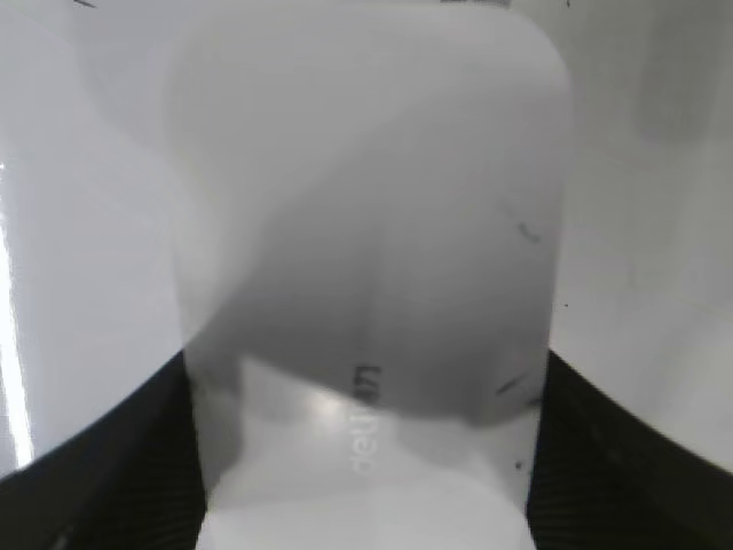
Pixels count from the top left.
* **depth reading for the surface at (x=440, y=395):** 9.9 centimeters.
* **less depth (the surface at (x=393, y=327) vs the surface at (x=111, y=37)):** The surface at (x=393, y=327).
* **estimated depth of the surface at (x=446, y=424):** 10.1 centimeters.
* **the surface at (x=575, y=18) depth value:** 21.8 centimeters.
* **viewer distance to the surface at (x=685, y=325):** 25.4 centimeters.
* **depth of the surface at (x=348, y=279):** 9.3 centimeters.
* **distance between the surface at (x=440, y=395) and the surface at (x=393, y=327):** 1.6 centimeters.
